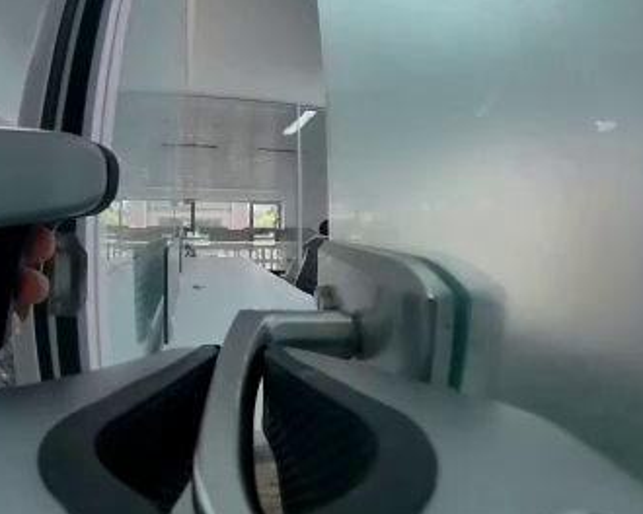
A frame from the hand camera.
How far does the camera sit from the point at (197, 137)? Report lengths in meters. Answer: around 2.74 m
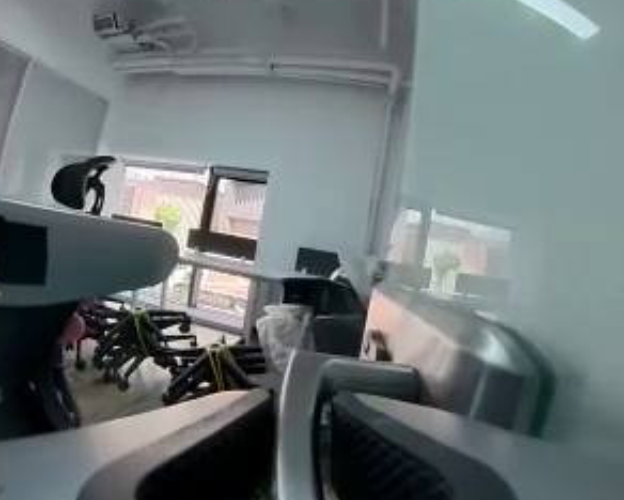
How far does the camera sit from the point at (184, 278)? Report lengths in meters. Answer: around 3.71 m
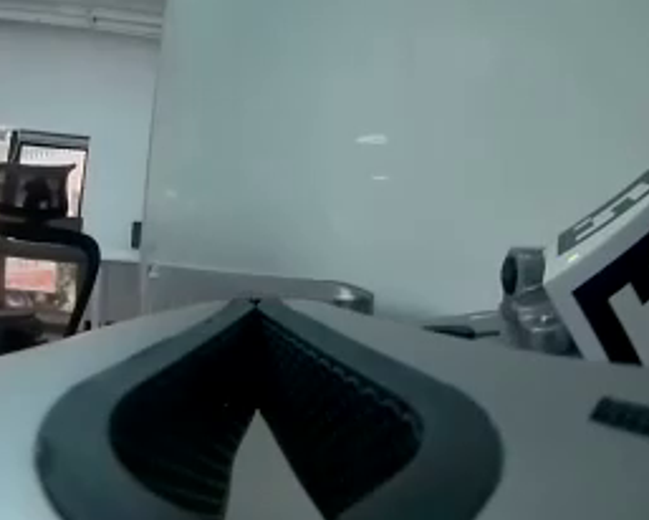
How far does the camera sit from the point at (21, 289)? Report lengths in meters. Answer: around 0.80 m
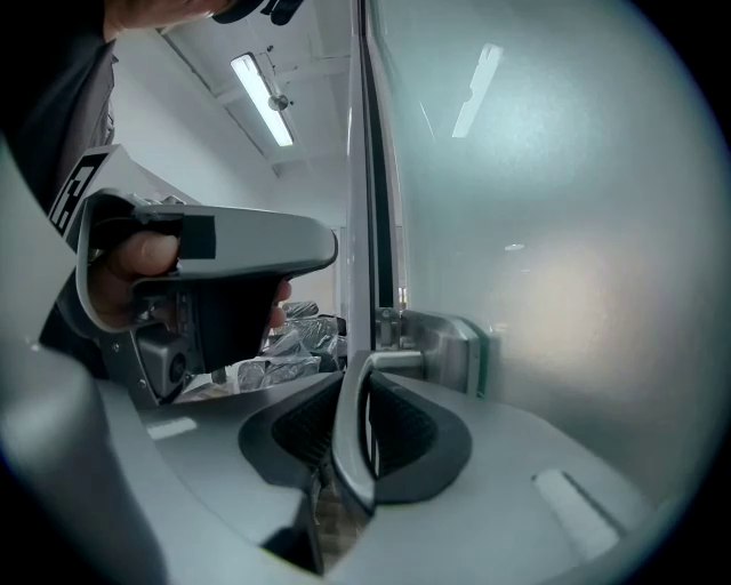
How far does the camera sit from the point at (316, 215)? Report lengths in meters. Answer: around 3.04 m
